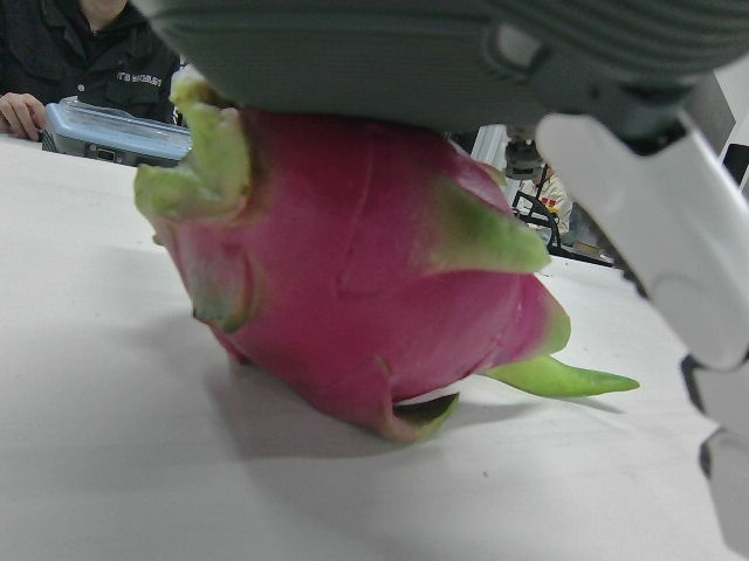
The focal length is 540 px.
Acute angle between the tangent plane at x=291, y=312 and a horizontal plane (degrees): 70
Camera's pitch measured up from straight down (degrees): 75
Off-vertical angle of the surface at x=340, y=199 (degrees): 7
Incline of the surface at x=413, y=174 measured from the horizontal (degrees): 67
